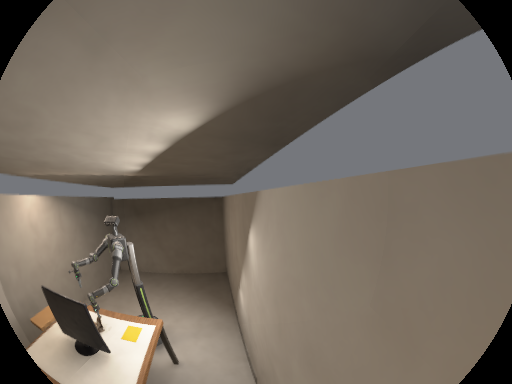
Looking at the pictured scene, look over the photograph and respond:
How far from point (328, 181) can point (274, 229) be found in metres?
0.289

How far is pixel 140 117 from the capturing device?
0.510m

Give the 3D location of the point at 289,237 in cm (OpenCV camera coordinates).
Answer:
(8.2, 11.2, 39.8)

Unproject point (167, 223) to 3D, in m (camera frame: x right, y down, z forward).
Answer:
(-2.153, 0.766, 3.661)

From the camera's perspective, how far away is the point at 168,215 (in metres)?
3.676

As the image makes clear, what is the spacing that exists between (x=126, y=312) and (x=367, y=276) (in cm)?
341.2

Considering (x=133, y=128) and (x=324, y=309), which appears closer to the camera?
(x=324, y=309)

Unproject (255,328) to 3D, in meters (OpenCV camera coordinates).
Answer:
(-0.003, 0.858, 0.815)

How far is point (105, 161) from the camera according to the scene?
3.273 feet

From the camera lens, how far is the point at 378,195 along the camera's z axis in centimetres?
15.7

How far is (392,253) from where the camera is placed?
0.131 meters

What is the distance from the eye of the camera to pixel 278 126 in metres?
0.741

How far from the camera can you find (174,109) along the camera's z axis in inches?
20.12

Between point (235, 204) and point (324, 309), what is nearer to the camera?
point (324, 309)

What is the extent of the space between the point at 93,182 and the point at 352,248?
11.920ft

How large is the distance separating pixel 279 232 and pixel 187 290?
3.446m

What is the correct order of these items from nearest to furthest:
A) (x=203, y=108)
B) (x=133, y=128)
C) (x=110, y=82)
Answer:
(x=110, y=82) < (x=203, y=108) < (x=133, y=128)

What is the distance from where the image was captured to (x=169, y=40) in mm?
212

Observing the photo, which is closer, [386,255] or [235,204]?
[386,255]

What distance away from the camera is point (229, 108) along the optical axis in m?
0.557

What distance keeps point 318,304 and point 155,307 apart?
3.216 metres

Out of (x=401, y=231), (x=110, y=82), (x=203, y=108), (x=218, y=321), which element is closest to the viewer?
(x=401, y=231)

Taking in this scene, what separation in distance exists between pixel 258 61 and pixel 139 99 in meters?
0.391
